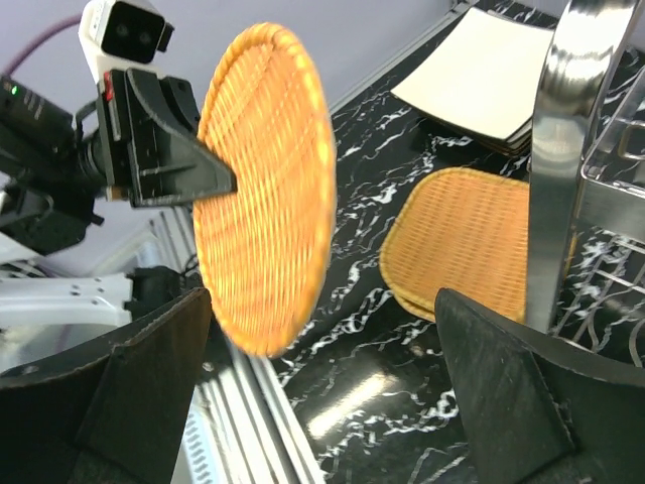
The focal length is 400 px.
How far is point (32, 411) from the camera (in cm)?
5.9
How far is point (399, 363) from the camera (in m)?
0.50
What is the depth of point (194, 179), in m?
0.28
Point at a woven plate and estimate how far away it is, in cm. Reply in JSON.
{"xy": [263, 236], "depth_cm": 23.6}
